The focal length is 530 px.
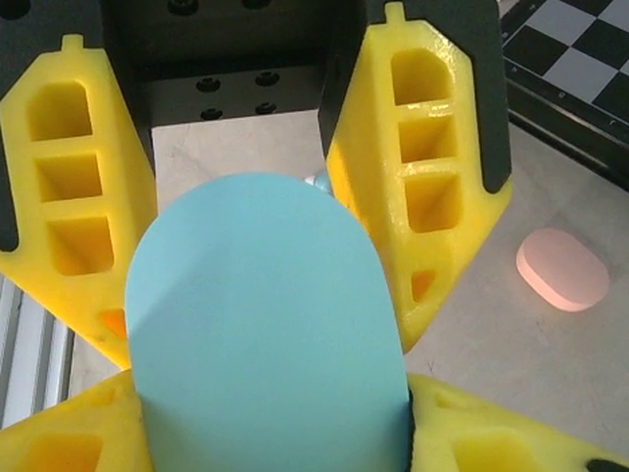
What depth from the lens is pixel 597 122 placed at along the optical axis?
393 millimetres

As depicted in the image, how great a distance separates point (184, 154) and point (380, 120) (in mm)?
375

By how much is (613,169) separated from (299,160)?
0.785 ft

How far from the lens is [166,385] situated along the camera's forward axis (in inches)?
2.99

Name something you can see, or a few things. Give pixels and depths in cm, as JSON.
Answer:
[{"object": "pink case", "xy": [561, 268], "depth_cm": 36.7}]

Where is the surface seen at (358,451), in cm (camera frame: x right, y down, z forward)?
(0.5, 2.7, 6.8)

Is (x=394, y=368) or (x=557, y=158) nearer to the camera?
(x=394, y=368)

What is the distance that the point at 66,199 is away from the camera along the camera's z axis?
95 mm

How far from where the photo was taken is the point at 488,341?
1.222 ft

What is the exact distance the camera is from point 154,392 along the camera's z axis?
76 mm

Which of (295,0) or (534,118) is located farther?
(534,118)

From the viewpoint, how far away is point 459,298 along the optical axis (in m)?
0.39

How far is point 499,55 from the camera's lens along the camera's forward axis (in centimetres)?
9.8

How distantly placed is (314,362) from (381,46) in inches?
2.23

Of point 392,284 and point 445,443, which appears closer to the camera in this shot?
point 445,443

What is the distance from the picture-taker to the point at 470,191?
0.321ft

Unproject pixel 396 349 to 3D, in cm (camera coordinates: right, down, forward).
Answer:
(1.2, 1.6, 7.9)

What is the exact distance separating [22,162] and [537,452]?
8.7cm
